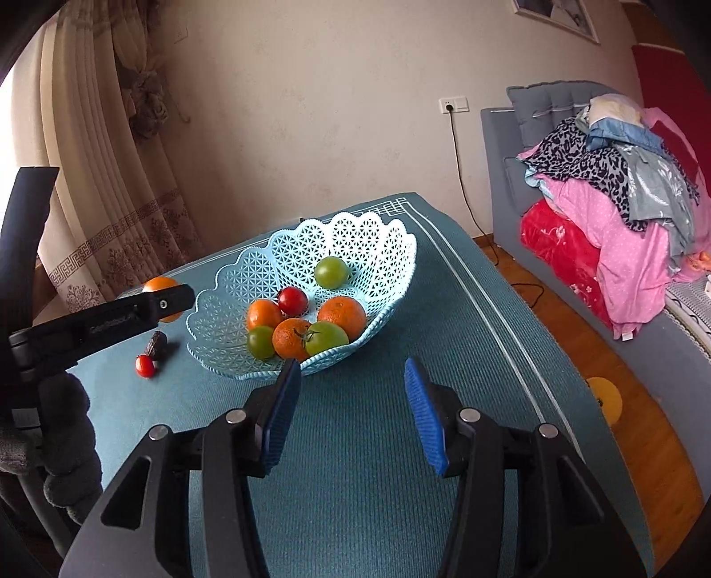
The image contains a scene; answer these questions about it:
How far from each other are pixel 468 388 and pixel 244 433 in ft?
0.48

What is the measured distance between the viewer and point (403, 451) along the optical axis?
139mm

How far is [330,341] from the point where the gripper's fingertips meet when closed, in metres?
0.05

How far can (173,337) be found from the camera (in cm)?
30.5

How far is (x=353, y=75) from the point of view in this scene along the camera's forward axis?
104.1 cm

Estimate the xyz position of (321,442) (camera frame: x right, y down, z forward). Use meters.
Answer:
(-0.020, 0.097, 0.157)

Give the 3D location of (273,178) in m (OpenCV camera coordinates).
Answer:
(-0.409, -0.588, 1.277)

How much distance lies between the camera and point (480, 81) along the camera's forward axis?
3.531 ft

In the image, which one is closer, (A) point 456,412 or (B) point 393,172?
(A) point 456,412

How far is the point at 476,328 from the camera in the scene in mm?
203

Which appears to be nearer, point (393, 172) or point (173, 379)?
point (173, 379)

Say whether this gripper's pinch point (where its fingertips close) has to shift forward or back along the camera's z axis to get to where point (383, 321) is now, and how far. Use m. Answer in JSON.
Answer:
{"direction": "forward", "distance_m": 0.040}

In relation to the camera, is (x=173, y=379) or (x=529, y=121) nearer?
(x=173, y=379)

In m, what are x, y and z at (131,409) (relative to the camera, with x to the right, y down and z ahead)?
(-0.251, 0.131, 0.212)

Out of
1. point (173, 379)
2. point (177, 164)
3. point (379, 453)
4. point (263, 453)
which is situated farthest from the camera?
point (177, 164)

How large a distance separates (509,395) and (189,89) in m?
1.65

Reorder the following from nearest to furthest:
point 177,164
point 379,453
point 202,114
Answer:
point 379,453 → point 202,114 → point 177,164

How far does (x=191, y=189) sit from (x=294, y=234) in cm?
130.3

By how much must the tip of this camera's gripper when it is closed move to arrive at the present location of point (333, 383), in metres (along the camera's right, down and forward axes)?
(-0.016, 0.031, 0.067)

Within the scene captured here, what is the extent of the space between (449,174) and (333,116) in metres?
0.71

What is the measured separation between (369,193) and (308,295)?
1230 mm

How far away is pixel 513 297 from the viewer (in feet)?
0.71

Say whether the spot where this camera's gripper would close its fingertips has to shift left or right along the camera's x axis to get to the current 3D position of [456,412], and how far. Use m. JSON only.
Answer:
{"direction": "right", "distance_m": 0.032}

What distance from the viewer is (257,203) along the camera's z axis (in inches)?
52.54

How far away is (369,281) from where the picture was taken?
0.882 ft

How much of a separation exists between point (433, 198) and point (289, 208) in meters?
0.80

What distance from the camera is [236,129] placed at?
1103mm
